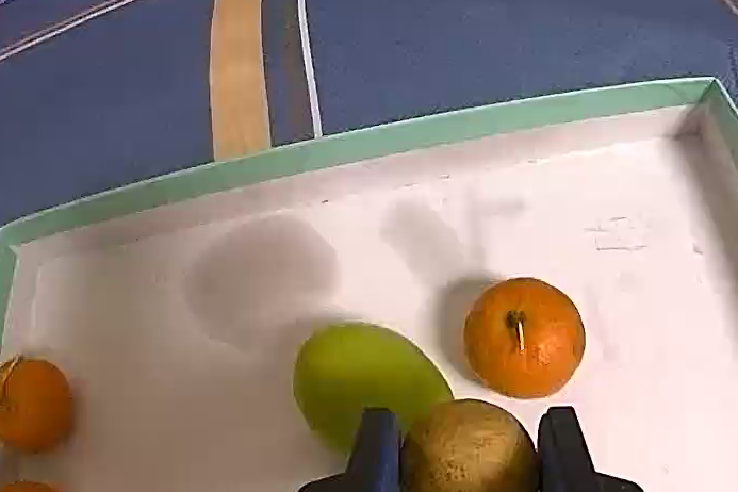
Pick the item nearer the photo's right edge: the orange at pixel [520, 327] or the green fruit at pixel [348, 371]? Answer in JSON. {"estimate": "the orange"}
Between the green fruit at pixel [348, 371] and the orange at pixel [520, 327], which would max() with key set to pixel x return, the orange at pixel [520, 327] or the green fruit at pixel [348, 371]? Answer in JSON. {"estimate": "the orange"}
